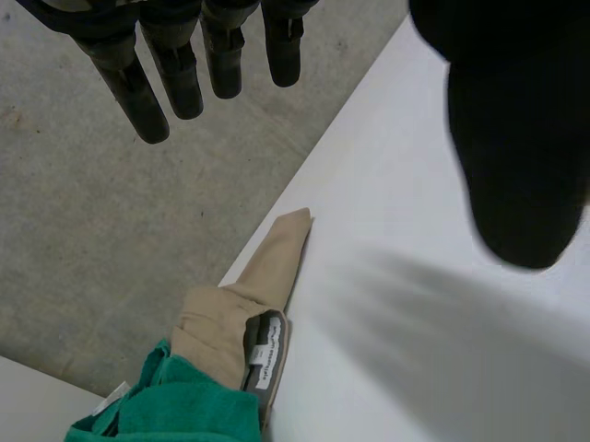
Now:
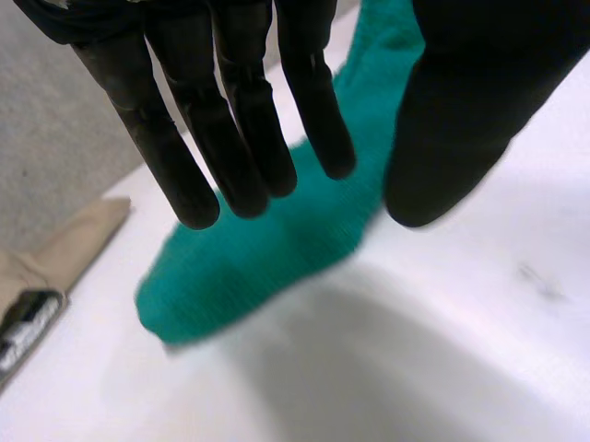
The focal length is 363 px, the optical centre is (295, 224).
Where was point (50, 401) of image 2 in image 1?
[330, 419]
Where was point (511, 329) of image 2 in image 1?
out of view
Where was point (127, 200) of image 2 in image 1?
[307, 211]
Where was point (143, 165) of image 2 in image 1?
[294, 178]
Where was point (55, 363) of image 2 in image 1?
[313, 380]
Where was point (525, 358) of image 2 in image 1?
out of view
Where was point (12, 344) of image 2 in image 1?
[261, 367]
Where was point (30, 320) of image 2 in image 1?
[266, 343]
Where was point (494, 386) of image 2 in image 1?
out of view
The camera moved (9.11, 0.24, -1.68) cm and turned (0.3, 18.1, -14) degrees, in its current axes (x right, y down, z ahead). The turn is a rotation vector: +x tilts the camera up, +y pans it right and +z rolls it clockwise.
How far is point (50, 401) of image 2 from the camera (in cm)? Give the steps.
In image 1: (330, 419)
Lens distortion: small
Without the rotation = (330, 419) rotated by (-0.3, -18.1, 14) degrees = (164, 418)
Disparity in x = 164 - 50 = 114 px
Pixels from centre = 164 - 295 = -131 px
Depth = (focal length * move right - pixels from centre * move ahead) / disparity = (363 * 9.11 - (-131) * (-1.68)) / 114 = (3306.93 - 220.08) / 114 = 3086.85 / 114 = 27.1 cm
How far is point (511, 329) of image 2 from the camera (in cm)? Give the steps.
In image 1: out of view, so can't triangulate
Depth: about 16.4 cm
